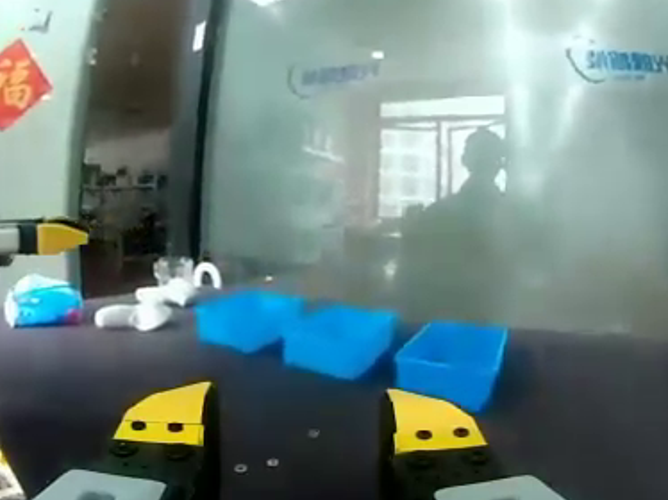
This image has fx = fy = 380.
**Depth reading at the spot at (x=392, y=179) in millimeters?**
770

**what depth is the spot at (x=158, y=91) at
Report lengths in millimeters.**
1246

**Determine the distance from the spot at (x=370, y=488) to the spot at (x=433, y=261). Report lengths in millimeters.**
542

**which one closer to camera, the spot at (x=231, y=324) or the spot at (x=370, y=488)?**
spot at (x=370, y=488)

